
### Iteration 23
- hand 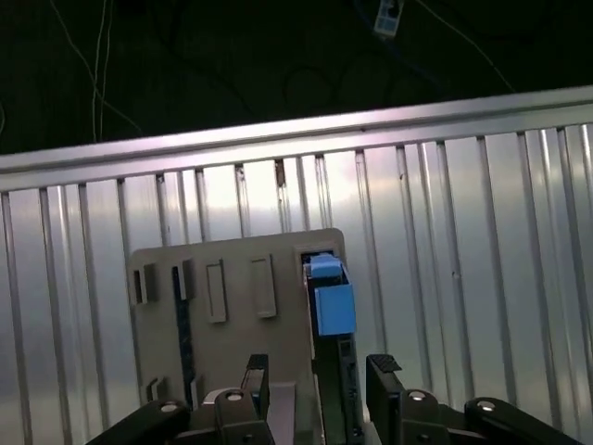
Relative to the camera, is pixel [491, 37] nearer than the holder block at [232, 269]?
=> No.
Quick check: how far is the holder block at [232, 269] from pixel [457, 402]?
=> 9.9 inches.
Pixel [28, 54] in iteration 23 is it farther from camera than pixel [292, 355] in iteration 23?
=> Yes.

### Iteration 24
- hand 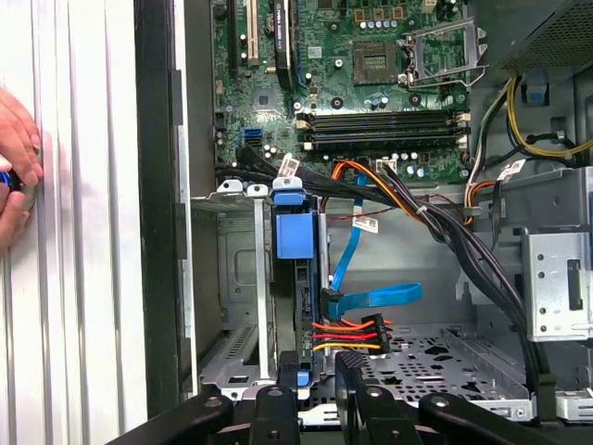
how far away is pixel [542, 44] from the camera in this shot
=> 11.0 inches.
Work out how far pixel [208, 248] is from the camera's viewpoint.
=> 13.2 inches.
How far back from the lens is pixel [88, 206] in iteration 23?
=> 14.4 inches.
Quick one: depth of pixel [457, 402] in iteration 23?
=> 13.8 inches.
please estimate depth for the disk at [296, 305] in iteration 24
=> 8.8 inches.
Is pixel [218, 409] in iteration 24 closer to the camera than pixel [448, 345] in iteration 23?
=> Yes.
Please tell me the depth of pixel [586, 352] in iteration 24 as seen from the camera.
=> 8.4 inches.
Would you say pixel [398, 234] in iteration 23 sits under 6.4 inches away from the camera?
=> No.
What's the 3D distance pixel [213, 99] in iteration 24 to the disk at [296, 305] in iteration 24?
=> 9.4 inches.
